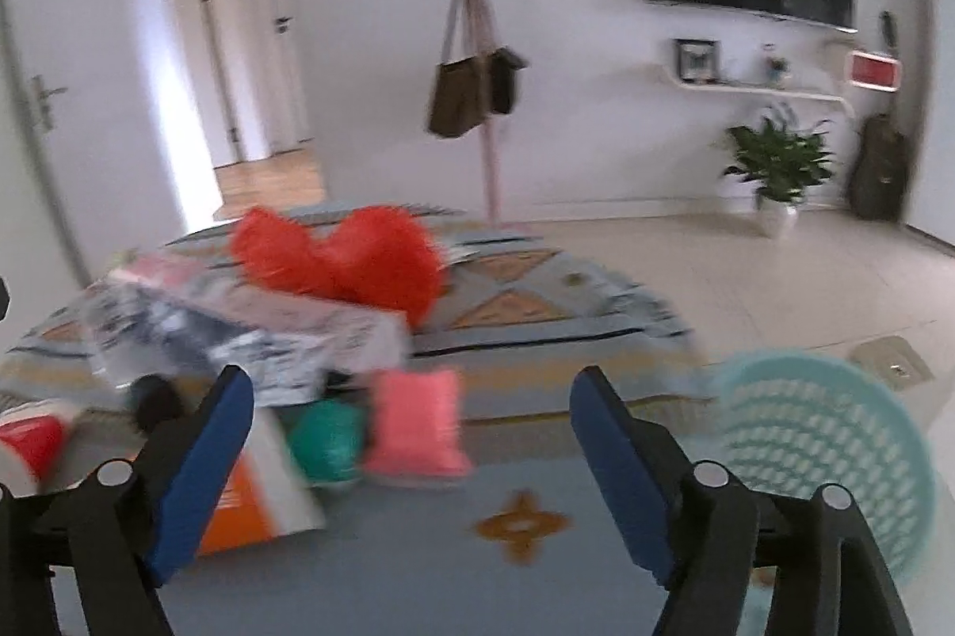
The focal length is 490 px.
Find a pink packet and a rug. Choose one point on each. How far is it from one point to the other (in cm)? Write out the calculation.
Pink packet: at (422, 423), depth ~ 23.3 cm
Rug: at (521, 522), depth ~ 19.8 cm
Difference in the image plane ~ 6.1 cm
Depth difference = 23.3 - 19.8 = 3.5 cm
Distance = sqrt(difference in the image plane**2 + depth difference**2) = sqrt(6.1**2 + 3.5**2) = 7.0 cm
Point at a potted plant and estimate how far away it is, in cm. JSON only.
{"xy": [778, 165], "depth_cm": 144.5}
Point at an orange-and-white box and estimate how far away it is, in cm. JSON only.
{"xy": [259, 498], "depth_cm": 19.0}
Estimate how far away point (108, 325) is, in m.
0.30
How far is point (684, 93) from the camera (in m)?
1.60
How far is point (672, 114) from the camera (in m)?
1.65
